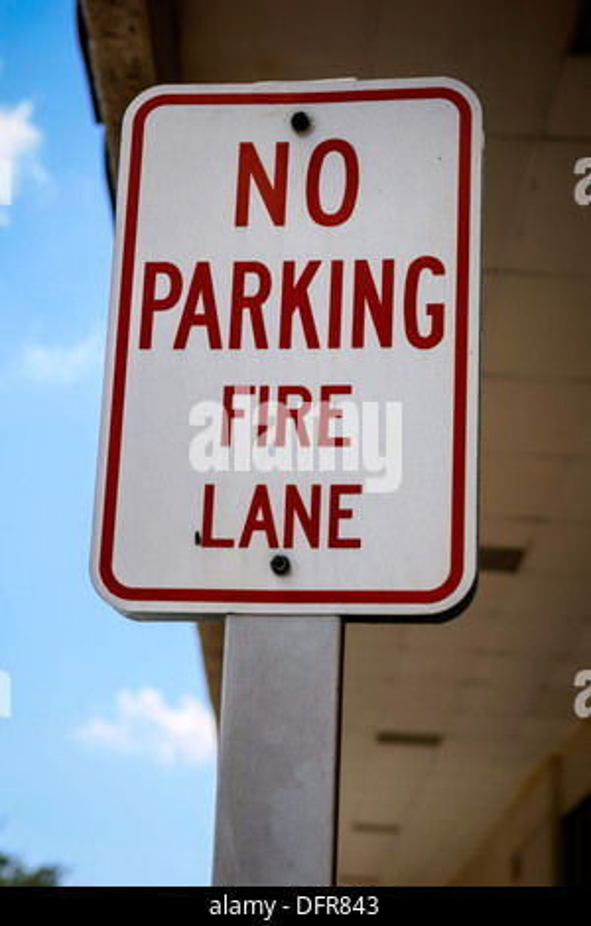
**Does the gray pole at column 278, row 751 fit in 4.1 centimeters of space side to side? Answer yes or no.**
no

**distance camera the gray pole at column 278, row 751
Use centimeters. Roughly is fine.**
roughly 167 centimeters

